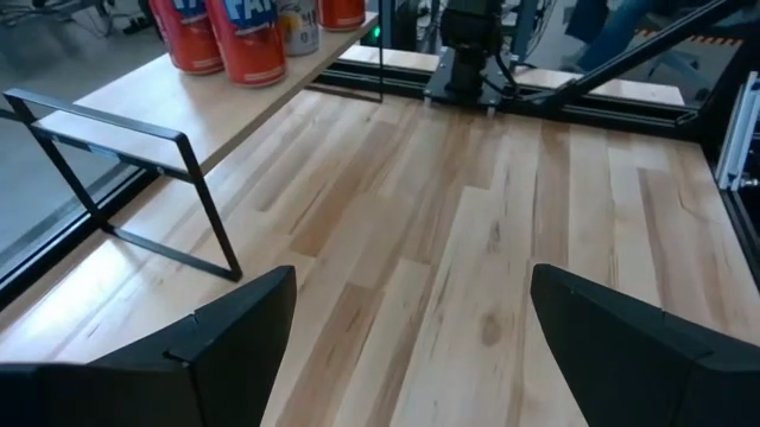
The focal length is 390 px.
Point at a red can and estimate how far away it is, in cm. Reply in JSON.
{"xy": [246, 64], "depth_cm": 38.3}
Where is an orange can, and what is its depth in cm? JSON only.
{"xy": [347, 23], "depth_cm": 51.3}
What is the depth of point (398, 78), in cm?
71.2
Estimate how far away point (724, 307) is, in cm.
37.9
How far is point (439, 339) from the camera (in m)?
0.361
